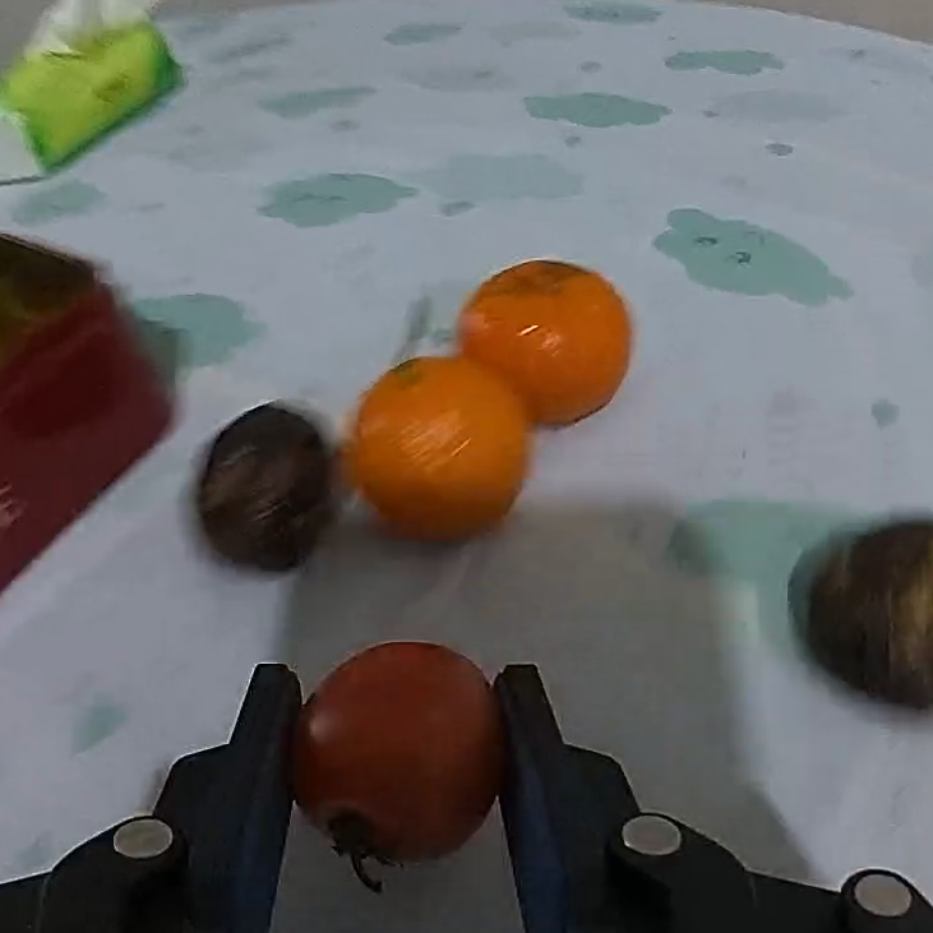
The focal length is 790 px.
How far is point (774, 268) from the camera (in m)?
0.217
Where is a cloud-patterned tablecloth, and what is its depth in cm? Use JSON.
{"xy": [911, 234], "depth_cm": 21.8}
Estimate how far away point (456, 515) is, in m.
0.158
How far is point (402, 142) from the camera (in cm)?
32.9
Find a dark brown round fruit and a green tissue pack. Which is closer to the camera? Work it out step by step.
Dark brown round fruit: at (267, 488), depth ≈ 16.1 cm
Green tissue pack: at (74, 93), depth ≈ 41.0 cm
Compare the depths: 16.1 < 41.0
Closer to the camera: dark brown round fruit
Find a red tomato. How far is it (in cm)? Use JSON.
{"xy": [397, 751], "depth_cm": 9.9}
